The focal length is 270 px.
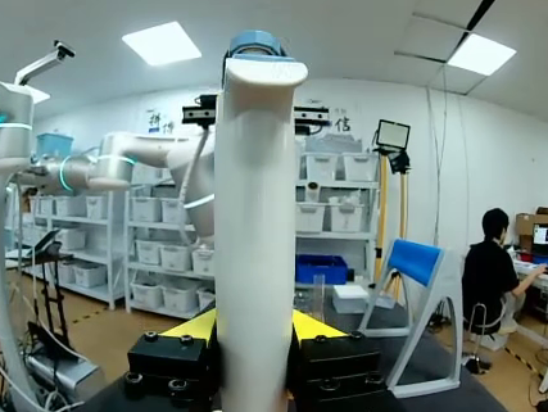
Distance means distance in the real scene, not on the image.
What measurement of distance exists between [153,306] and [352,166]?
87.85 inches

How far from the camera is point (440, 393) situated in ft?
1.092

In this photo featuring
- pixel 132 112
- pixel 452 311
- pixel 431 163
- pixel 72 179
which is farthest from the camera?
pixel 132 112

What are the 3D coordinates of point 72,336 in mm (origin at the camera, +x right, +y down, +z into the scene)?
(-1650, 1082, 1581)

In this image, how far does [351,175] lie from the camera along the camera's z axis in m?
2.189

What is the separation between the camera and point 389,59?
2237mm

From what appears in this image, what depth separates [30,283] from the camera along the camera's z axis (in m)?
2.419

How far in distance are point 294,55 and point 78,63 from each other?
2335mm

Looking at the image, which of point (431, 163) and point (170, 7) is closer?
point (170, 7)

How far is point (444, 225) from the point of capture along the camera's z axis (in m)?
2.532

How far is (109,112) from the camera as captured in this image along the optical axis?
10.232 ft

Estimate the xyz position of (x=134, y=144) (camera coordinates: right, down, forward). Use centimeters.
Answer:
(-43.3, -19.6, 75.1)

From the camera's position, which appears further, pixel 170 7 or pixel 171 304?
pixel 171 304

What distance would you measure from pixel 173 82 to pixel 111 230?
6.176 ft

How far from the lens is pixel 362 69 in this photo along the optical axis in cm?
252.8

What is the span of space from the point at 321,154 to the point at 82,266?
2971 mm

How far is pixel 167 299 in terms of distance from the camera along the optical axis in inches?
91.55

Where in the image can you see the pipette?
(253, 209)
